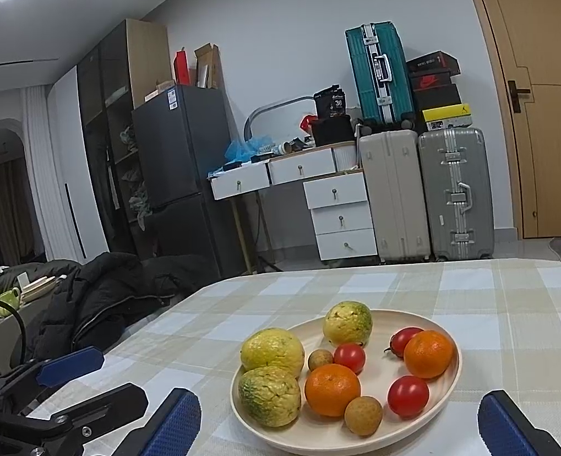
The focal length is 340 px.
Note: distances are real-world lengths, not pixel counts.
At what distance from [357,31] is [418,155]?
80.3 centimetres

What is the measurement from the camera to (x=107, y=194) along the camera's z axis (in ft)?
9.222

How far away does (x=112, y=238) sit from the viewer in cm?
291.7

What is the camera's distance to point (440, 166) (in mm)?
1551

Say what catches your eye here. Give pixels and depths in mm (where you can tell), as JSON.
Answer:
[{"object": "dark jacket", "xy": [104, 294], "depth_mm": 797}, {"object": "cream plate", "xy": [390, 430]}]

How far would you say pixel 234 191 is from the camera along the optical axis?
2.106 metres

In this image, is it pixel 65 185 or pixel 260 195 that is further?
pixel 65 185

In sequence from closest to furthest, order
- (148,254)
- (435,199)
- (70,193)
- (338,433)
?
(338,433)
(435,199)
(148,254)
(70,193)

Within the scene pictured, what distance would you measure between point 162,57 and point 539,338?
125.14 inches

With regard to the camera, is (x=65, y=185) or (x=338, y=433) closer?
(x=338, y=433)

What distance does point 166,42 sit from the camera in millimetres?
2657

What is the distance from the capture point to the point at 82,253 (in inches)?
124.62

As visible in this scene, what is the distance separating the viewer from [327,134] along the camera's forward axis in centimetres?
188.0

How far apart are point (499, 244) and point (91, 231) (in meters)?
3.495

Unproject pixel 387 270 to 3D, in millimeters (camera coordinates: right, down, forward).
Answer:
(176, 68, 533)

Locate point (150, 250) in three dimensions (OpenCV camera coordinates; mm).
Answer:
(-1113, 143, 2727)

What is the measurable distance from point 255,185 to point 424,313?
174.1 cm

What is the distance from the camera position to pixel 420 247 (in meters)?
1.711
